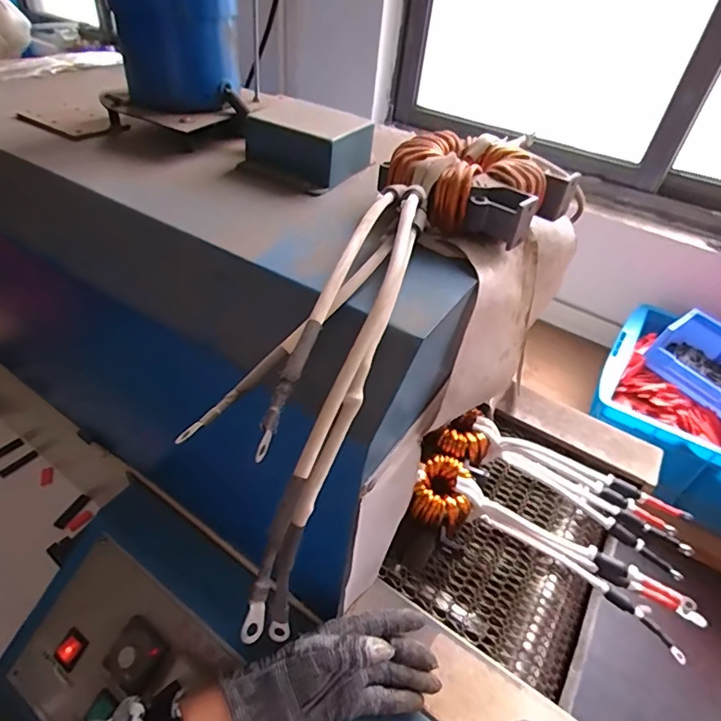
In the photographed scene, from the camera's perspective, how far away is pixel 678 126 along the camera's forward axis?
99.7 cm

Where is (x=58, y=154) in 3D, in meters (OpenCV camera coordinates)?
(-0.279, -0.190, 0.428)

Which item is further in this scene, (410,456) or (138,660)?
(138,660)

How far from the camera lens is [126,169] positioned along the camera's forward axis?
1.415 ft

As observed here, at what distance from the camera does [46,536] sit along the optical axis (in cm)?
77.6

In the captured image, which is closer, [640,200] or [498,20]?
[640,200]

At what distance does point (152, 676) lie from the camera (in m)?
0.423

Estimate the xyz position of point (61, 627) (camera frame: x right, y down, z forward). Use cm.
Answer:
(-30.0, 26.8, 47.2)

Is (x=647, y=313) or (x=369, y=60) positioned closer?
(x=647, y=313)

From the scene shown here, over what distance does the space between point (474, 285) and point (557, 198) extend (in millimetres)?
123

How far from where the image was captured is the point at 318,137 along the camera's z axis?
0.409 m

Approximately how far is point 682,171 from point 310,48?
0.994 meters

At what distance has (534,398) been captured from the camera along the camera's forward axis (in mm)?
701

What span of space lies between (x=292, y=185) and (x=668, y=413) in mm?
747

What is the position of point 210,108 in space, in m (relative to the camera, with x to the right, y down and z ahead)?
(-0.155, -0.260, 0.483)

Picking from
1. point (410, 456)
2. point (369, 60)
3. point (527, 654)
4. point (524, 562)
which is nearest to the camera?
point (410, 456)

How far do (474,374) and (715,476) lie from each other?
0.656 m

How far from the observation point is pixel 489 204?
34.0 centimetres

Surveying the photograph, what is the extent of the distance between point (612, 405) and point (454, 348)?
2.014 ft

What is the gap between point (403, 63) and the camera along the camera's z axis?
1251mm

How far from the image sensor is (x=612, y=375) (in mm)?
868

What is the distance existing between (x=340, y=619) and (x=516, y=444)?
0.304 m

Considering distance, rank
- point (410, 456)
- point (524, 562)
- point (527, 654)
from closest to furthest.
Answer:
point (410, 456), point (527, 654), point (524, 562)
